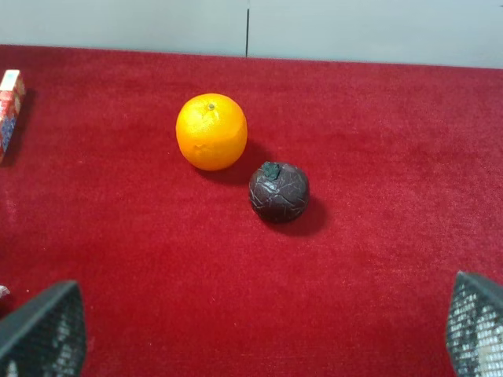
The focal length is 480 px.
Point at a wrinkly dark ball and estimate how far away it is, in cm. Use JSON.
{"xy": [278, 184], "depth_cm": 43.8}
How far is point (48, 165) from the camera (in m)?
0.505
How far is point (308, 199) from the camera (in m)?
0.455
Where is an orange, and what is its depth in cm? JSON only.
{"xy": [212, 131], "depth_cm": 46.2}
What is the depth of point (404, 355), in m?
0.393
